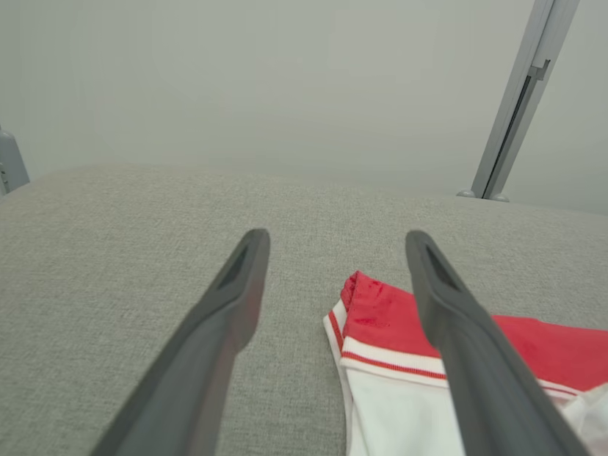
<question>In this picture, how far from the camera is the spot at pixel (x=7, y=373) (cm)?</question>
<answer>Roughly 20.2 cm.</answer>
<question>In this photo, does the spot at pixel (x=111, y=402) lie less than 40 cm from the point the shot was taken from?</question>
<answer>yes</answer>
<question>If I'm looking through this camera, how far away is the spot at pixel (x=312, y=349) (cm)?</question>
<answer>Depth: 21.4 cm.</answer>
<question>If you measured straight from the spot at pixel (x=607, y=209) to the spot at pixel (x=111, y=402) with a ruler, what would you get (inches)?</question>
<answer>Roughly 34.9 in.</answer>
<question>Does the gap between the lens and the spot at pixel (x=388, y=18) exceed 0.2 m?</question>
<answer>yes</answer>
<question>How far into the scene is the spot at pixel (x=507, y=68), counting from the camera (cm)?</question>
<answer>Roughly 57.3 cm.</answer>
